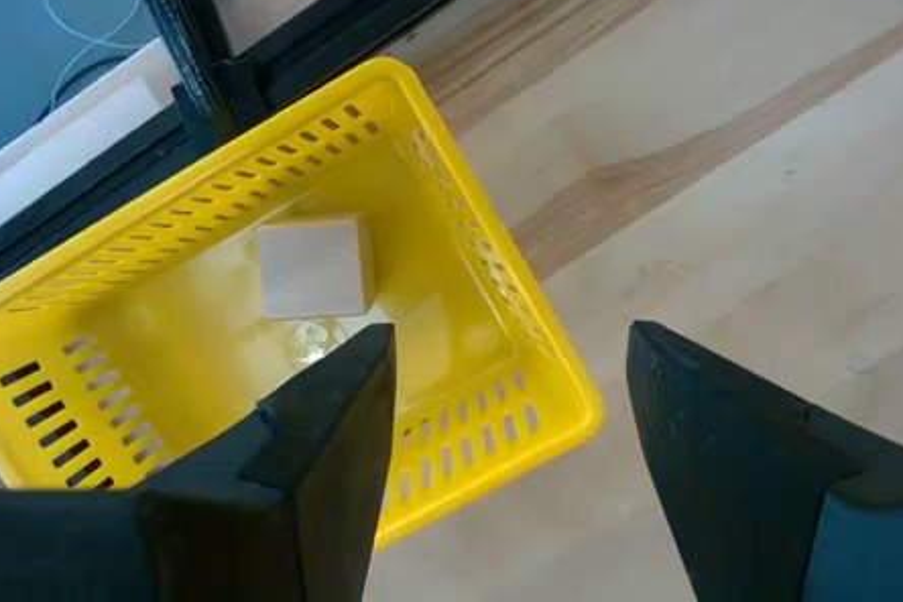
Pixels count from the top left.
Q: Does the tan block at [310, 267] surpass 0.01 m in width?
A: yep
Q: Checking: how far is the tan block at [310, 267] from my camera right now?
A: 194 mm
